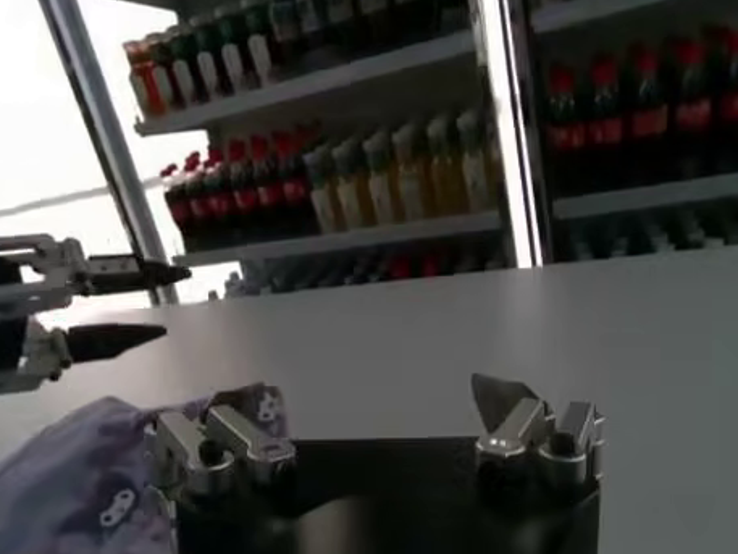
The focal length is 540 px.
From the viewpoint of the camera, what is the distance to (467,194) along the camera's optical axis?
3.748ft

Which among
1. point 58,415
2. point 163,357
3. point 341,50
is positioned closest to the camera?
point 58,415

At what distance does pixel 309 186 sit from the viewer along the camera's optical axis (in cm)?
127.2

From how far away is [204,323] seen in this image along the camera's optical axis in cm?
71.9

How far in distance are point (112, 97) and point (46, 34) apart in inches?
14.97

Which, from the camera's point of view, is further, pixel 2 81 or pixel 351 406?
pixel 2 81

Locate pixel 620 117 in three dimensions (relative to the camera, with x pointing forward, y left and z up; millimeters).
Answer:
(1008, -471, 299)

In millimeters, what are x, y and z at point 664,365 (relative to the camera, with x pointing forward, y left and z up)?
(408, -223, -67)

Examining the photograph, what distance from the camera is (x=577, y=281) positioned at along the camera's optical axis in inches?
22.52

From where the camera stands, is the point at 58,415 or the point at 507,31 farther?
the point at 507,31

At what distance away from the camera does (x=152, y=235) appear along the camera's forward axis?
2.259 m

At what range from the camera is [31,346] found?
29.3 cm

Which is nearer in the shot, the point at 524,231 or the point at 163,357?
the point at 163,357

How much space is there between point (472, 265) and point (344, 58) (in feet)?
1.806

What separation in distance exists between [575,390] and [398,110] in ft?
3.880

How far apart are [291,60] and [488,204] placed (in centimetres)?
55.0

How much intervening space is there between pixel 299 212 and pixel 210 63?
406mm

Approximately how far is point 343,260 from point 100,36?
1.360 meters

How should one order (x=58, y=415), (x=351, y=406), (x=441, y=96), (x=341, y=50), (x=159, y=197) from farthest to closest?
(x=159, y=197)
(x=441, y=96)
(x=341, y=50)
(x=58, y=415)
(x=351, y=406)

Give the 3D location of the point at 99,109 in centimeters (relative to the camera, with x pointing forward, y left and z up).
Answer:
(209.5, 107.5, 66.9)

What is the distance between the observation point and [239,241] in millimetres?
1381

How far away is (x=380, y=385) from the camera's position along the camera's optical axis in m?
0.476

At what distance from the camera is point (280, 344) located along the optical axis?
1.974 ft
